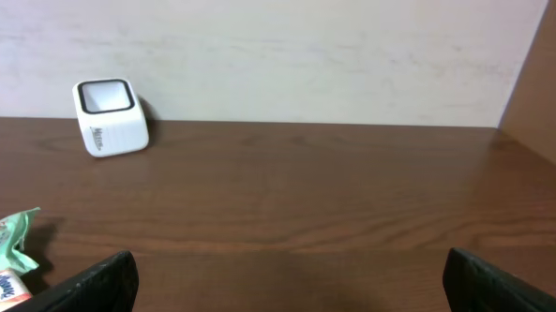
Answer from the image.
- Would a camera move just long enough to touch the packet at 11,263 be too short to touch the white barcode scanner?
- Yes
- If someone said the white barcode scanner is nearer the camera than the packet at 11,263, would they be wrong or right?
- Wrong
- If the wrist turned the camera toward the white barcode scanner, would it be turning right or left?
- Left
- Scanning the photo bottom row first and moving up, which gets encountered earlier, the packet at 11,263 or the white barcode scanner?
- The packet
- Which side should I shove the packet at 11,263 from, right or left, so it slides out of the frame across the closer side edge?
- Right
